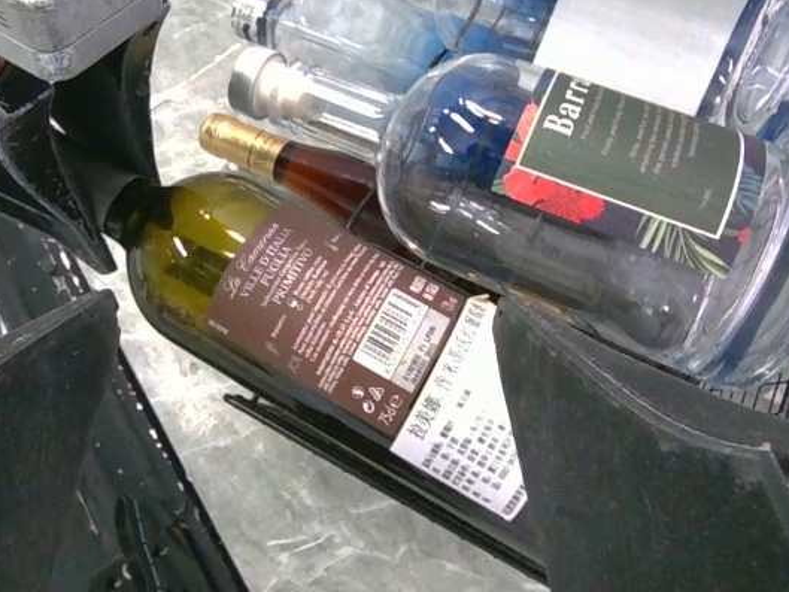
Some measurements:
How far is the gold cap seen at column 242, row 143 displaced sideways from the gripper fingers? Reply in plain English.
Probably 5 centimeters left.
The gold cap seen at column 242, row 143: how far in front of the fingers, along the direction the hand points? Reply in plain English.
23 centimeters or so.
